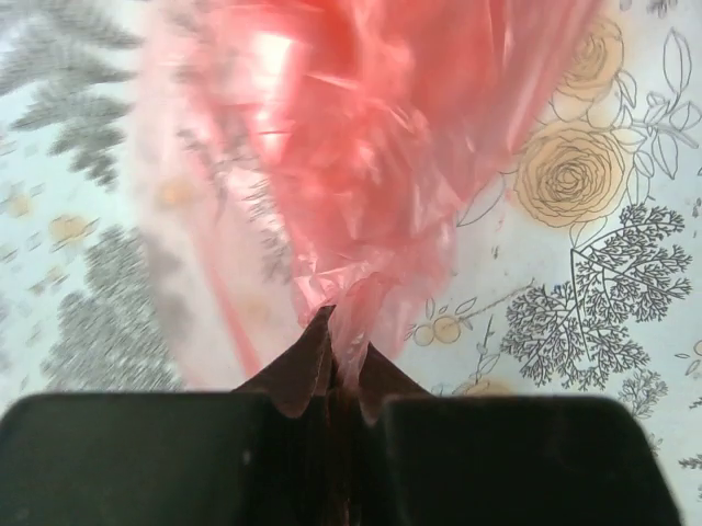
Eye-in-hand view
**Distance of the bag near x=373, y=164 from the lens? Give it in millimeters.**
approximately 172 mm

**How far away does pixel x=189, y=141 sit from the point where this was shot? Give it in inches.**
approximately 7.1 in

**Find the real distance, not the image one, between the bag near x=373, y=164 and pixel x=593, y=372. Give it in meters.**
approximately 0.128 m

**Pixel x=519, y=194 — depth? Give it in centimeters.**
approximately 16.7 cm

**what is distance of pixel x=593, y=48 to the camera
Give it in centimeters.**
approximately 15.0 cm

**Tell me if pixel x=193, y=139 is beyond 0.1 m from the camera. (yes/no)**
yes

